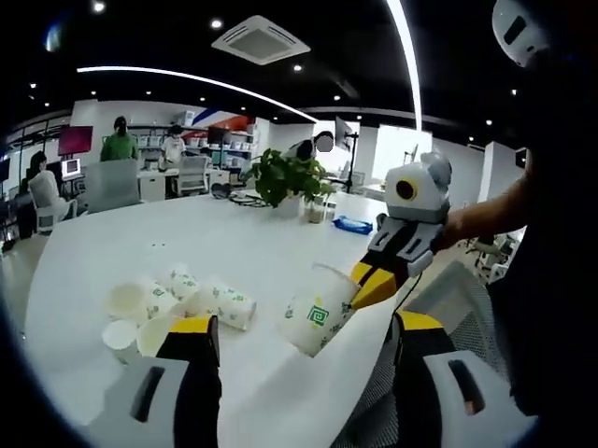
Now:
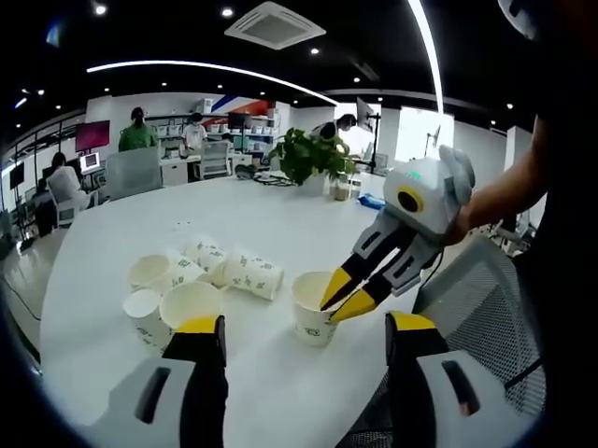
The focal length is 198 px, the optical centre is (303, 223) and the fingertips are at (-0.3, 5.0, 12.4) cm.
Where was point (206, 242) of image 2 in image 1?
[180, 270]
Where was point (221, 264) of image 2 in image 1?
[195, 294]
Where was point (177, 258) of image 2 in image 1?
[152, 286]
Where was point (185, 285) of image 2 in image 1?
[159, 318]
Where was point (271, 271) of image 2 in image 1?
[243, 303]
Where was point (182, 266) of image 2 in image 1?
[157, 295]
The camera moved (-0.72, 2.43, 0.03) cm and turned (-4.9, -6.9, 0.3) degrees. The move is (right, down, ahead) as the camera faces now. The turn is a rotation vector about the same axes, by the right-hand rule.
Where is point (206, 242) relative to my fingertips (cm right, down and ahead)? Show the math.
Match in image 1: (180, 270)
Lens distortion: too large to triangulate
Estimated depth ≈ 31.7 cm
Right of the camera ≈ -17.0 cm
Down from the camera ≈ 3.3 cm
Offset = (right, down, depth) - fingertips = (-17.0, 3.3, 31.7) - (-0.3, 5.0, 12.4) = (-16.7, -1.7, 19.3) cm
Would closing now pinch that exact spot? no
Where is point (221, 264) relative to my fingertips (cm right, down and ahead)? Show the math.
Match in image 1: (195, 294)
Lens distortion: too large to triangulate
Estimated depth ≈ 29.0 cm
Right of the camera ≈ -13.0 cm
Down from the camera ≈ 6.5 cm
Offset = (right, down, depth) - fingertips = (-13.0, 6.5, 29.0) - (-0.3, 5.0, 12.4) = (-12.7, 1.5, 16.6) cm
Would closing now pinch that exact spot? no
